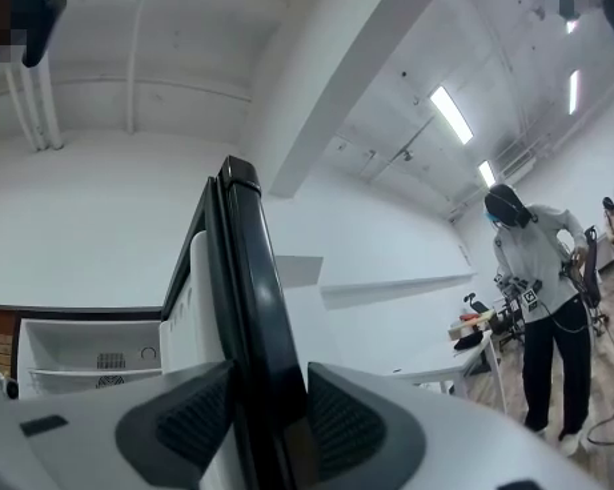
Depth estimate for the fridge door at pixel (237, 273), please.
10.5 centimeters.
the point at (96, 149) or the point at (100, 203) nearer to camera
The point at (100, 203).
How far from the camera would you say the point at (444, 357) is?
124.7 centimeters.
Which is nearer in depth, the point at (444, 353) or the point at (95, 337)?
The point at (95, 337).
